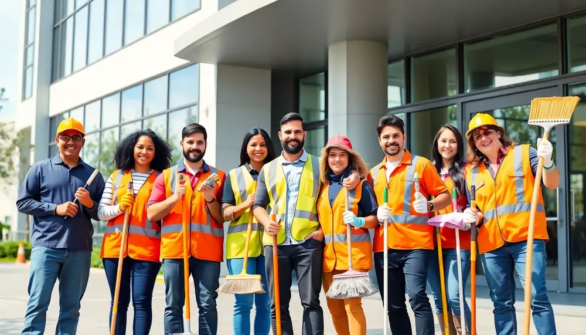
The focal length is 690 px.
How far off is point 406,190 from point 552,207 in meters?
6.15

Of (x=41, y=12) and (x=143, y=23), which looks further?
(x=41, y=12)

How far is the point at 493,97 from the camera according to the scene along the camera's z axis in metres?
11.1

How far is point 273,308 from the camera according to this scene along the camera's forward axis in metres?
5.27

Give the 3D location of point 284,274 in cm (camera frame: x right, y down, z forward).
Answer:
(-6, 82, 525)

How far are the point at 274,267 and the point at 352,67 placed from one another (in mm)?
7062

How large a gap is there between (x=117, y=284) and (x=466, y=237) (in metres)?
2.83

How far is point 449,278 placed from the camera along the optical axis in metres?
5.64

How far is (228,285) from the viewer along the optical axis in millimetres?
5270

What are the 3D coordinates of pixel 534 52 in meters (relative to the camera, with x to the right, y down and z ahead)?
(3.74, -1.78, 10.69)

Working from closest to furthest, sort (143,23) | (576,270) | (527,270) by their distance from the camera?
1. (527,270)
2. (576,270)
3. (143,23)

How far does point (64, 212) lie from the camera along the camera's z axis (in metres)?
5.42

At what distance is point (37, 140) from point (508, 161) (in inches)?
827

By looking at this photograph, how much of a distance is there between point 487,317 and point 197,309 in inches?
145

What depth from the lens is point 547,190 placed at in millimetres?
10617

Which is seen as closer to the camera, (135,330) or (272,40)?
(135,330)

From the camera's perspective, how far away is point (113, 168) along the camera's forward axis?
18047 mm

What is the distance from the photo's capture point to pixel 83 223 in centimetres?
563

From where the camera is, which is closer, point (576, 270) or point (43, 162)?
point (43, 162)

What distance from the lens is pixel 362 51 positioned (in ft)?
38.4

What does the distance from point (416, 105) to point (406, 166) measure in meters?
7.26

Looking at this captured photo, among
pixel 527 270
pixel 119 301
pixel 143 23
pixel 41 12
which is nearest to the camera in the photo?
pixel 527 270

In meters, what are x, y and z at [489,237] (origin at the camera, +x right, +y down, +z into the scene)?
(1.45, 0.52, 5.07)
